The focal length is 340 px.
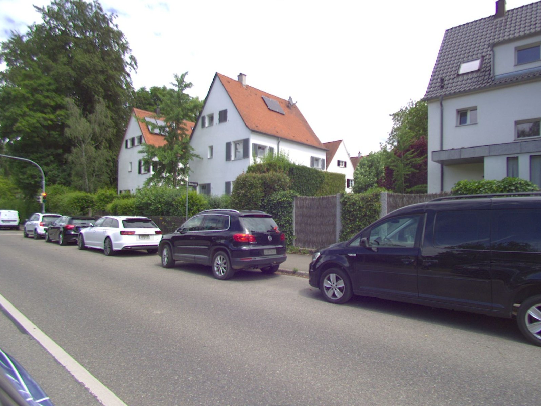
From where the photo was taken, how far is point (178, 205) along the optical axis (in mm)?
17983

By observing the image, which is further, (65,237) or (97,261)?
(65,237)

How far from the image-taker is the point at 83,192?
34.2 m

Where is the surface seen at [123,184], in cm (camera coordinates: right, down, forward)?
(-1579, -197, 3701)

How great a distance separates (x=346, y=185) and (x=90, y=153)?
89.0 feet

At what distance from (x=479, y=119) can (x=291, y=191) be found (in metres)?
9.65

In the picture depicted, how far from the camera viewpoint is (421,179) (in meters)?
23.2

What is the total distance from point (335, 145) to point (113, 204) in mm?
33921

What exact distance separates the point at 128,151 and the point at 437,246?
36617 millimetres

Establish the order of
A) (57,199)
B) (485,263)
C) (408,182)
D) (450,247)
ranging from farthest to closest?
(57,199) > (408,182) > (450,247) > (485,263)

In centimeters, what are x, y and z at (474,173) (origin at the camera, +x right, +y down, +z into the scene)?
(932, -131, 1511)

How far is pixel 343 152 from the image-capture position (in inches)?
1944

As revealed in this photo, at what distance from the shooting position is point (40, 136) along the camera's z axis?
3397 centimetres

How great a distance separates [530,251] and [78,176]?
40450 millimetres

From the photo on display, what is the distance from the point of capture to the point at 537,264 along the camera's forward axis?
3940 millimetres

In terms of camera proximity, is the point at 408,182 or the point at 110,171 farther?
the point at 110,171

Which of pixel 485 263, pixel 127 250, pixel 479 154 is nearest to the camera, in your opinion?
pixel 485 263

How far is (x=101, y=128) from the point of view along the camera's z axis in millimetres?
35337

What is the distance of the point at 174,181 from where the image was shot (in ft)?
86.3

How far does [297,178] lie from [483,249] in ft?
34.2

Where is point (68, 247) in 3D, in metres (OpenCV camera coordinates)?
(-9.43, 2.03, 16.12)

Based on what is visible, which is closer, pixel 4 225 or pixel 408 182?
pixel 408 182

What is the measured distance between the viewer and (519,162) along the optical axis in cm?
1261
